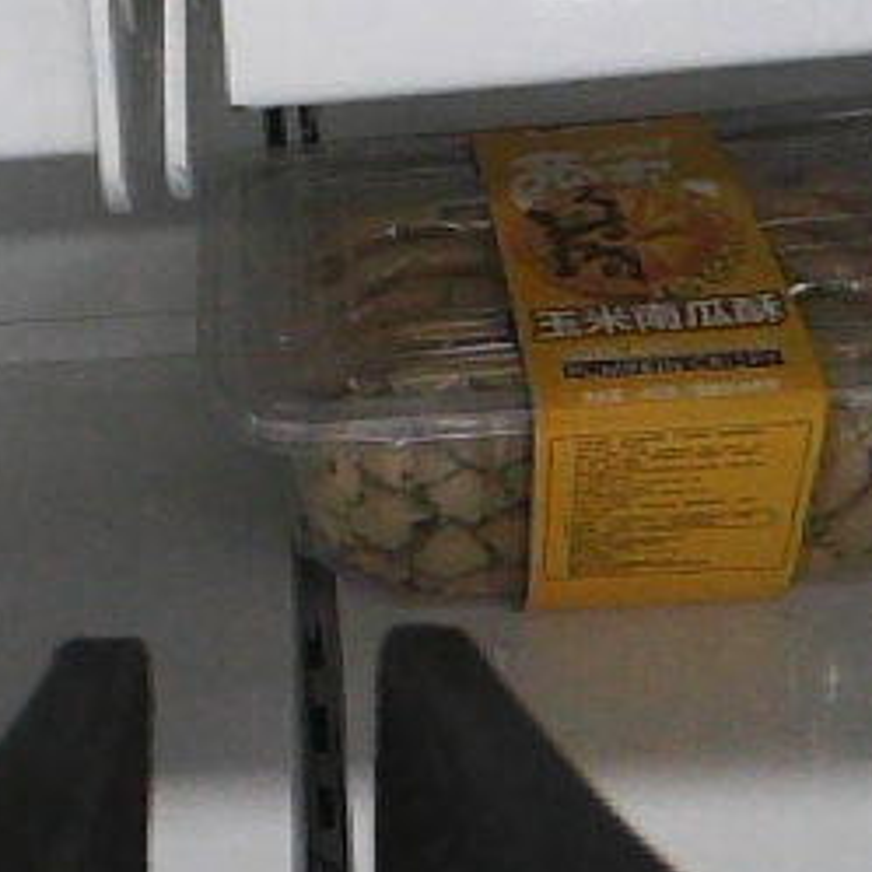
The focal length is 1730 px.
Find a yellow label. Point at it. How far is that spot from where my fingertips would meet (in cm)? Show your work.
Where the fingertips would meet: pixel (253, 756), depth ≈ 12.0 cm
Yellow label: pixel (670, 386), depth ≈ 43.5 cm
Ahead = object depth - fingertip depth = 43.5 - 12.0 = 31.5 cm
Right of the fingertips ≈ 10.5 cm
Down from the fingertips ≈ -1.4 cm
Straight-line distance = √(ahead² + right² + down²) = √(31.5² + 10.5² + (-1.4)²) = 33.2 cm
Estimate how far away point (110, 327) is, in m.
0.62
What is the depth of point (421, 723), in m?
0.11
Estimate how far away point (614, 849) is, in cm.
8.8
